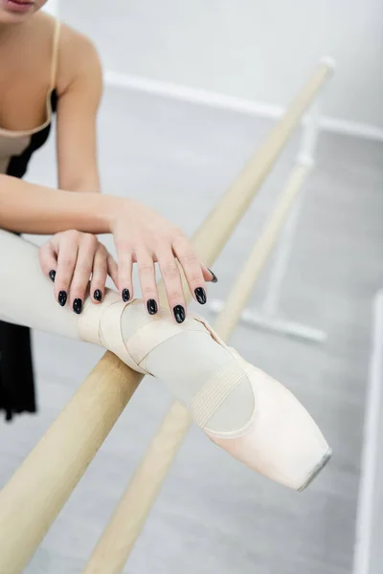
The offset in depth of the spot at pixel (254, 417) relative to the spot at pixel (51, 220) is -24.2cm.
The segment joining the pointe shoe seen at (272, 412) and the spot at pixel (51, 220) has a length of 39.6cm.
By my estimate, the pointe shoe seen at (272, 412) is 86.9cm from the camera.
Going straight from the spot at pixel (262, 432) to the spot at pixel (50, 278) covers 28.7cm.
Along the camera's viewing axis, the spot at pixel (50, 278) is 98.3cm out.
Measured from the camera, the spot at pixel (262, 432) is 86.2cm away.
